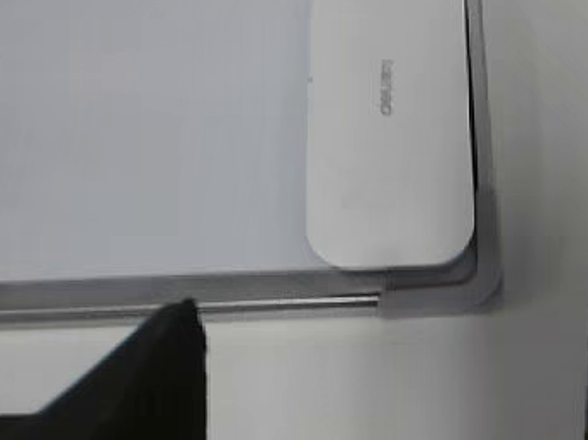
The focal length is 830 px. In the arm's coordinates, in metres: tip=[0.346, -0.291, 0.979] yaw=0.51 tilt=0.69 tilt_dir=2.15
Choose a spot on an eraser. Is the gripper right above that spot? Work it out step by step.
Eraser: at (388, 107)
Going straight down, the gripper lands at: (414, 384)
Offset right in the picture ~ -0.009 m
Offset up in the picture ~ 0.103 m
Picture right, in the arm's axes = (cos(yaw), sin(yaw)) = (cos(0.51), sin(0.51)) = (0.873, 0.488)
Picture up, in the arm's axes = (-sin(yaw), cos(yaw)) = (-0.488, 0.873)
Move = offset right * picture right + offset up * picture up = -0.009 * (0.873, 0.488) + 0.103 * (-0.488, 0.873) = (-0.058, 0.086) m
Target = tip + move = (0.346, -0.291) + (-0.058, 0.086) = (0.288, -0.205) m
Length of the move = sqrt((-0.058)**2 + 0.086**2) = 0.104 m
Lined up (within 0.02 m)? 0.104 >= 0.02, so no
